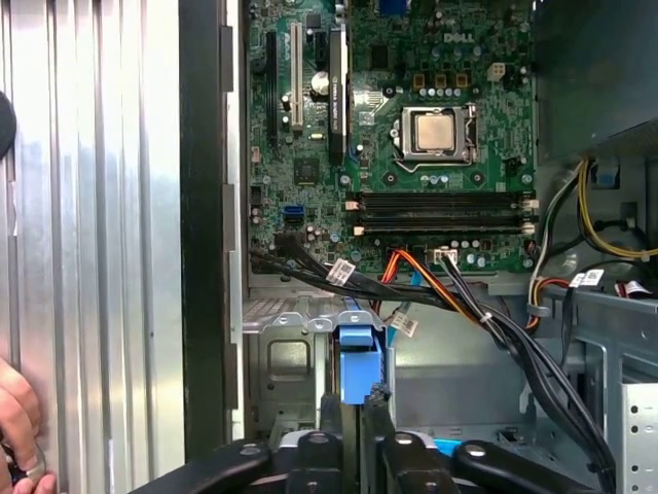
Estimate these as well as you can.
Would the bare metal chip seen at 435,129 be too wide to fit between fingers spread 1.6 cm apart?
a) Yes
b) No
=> a)
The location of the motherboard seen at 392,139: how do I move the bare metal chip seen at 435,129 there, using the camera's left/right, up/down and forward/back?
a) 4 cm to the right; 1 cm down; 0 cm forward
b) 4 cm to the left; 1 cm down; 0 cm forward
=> b)
